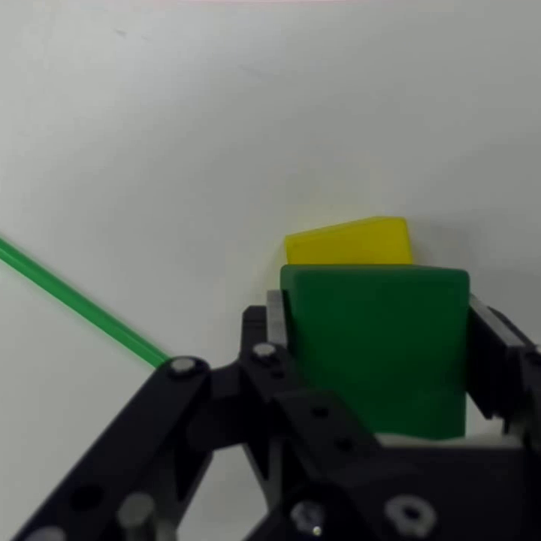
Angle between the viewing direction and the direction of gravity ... 7 degrees
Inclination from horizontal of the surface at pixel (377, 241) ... 5 degrees
